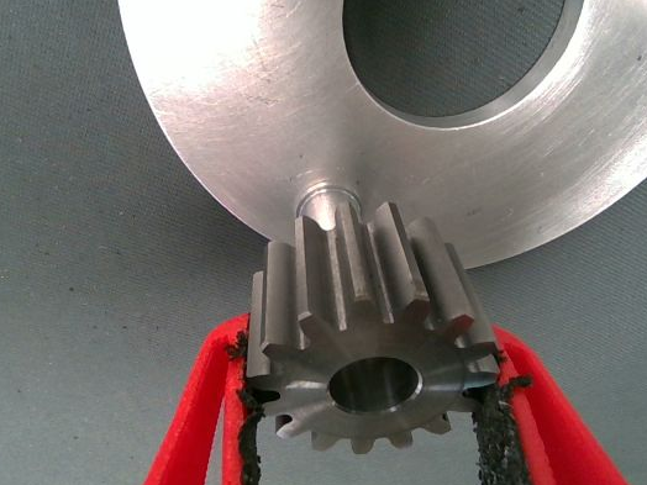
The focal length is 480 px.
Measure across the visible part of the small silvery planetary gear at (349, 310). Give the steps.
Real span ~ 4.6 cm
Endpoints: (304, 216), (412, 441)
Span in pixels = sqrt((412 - 304)**2 + (441 - 216)**2) = 250 px
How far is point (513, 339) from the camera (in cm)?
8.2
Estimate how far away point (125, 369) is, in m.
0.153
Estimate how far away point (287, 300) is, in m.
0.077
